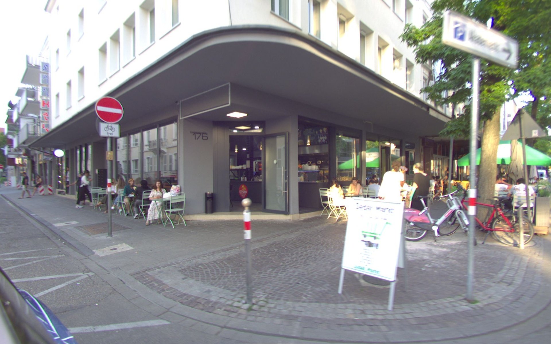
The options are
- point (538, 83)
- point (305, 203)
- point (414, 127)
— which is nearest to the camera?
point (538, 83)

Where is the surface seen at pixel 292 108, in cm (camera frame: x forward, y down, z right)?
(827, -175, 60)

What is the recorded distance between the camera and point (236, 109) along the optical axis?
745cm

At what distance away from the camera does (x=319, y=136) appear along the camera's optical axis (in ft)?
37.6

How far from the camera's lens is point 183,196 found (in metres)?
7.66

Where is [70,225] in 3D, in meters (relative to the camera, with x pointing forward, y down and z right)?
(8.63, 1.58, -6.04)

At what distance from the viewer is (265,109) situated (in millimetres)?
7471

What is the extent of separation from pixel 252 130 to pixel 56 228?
22.2ft

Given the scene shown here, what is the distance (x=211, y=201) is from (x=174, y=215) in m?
1.17

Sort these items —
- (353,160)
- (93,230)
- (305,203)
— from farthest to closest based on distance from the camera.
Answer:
1. (353,160)
2. (305,203)
3. (93,230)

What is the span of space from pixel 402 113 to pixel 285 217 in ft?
18.5

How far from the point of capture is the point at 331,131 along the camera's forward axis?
32.8 ft

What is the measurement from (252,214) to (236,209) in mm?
1720

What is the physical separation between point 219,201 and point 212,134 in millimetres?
2059

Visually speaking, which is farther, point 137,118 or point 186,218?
point 137,118

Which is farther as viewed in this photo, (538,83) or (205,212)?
(205,212)

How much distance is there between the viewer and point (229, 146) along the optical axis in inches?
353

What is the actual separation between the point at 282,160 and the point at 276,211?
148 cm

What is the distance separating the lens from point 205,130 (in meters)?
8.69

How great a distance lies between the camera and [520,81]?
578cm

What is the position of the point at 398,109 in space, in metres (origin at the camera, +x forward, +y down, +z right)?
(9.73, -2.01, 4.32)

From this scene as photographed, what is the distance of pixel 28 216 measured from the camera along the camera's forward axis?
11.3 metres

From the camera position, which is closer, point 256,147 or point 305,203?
point 305,203
